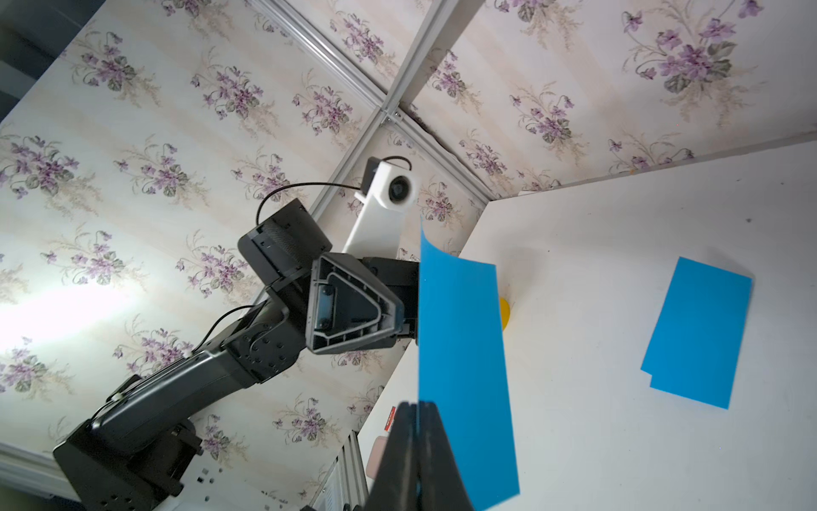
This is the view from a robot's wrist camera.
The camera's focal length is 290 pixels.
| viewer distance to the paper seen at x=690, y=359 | 10.5 in. |
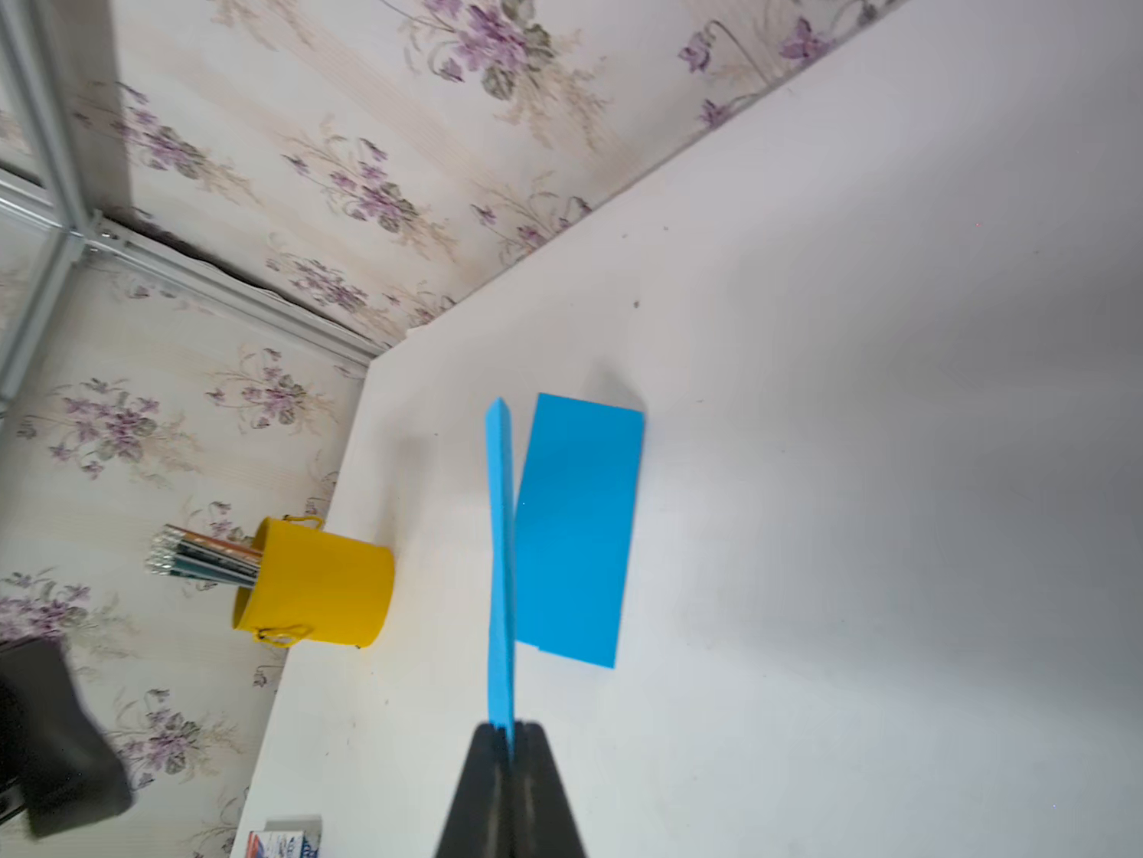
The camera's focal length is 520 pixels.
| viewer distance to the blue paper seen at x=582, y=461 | 10.3 in. |
